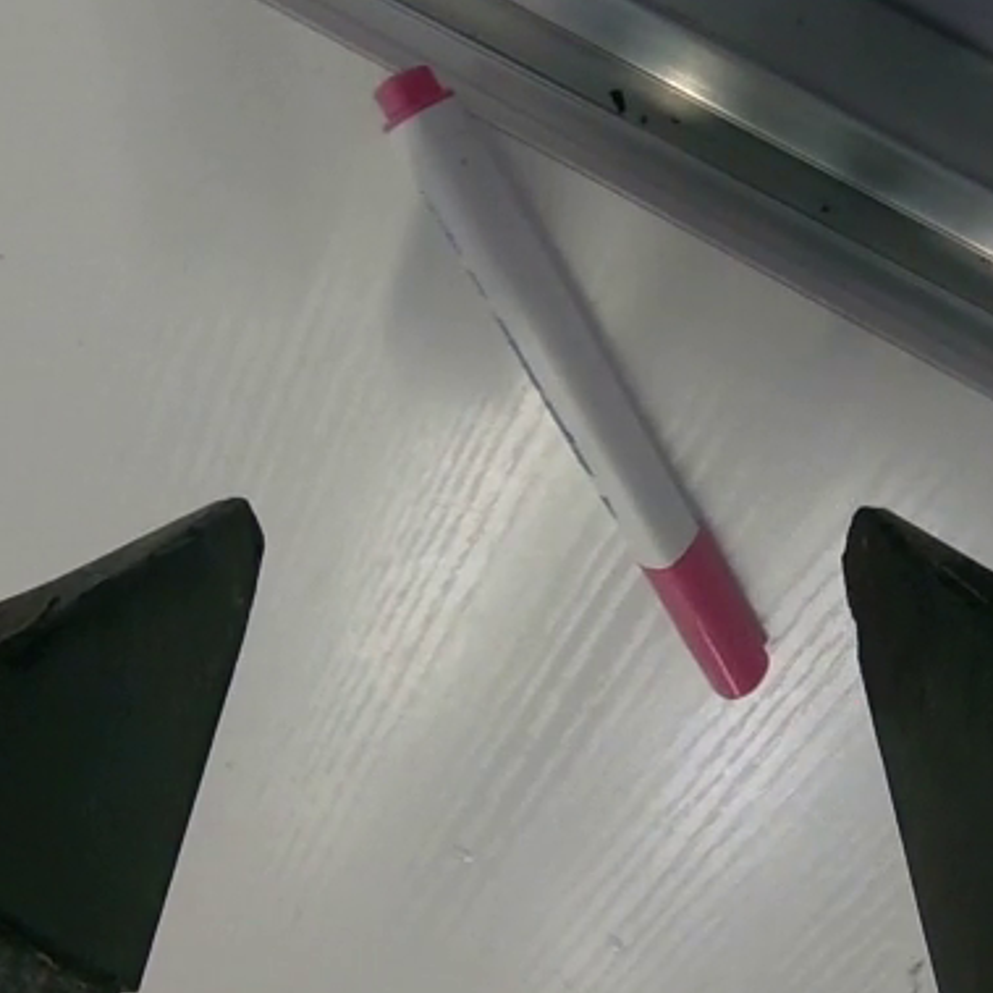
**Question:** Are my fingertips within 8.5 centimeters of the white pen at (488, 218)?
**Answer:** Yes.

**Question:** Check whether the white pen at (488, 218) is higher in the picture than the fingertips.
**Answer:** Yes.

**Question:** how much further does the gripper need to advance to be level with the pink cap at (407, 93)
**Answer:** 55 millimeters.

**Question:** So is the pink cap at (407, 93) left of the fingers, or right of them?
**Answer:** Left.

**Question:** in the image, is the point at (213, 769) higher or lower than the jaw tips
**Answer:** Lower.

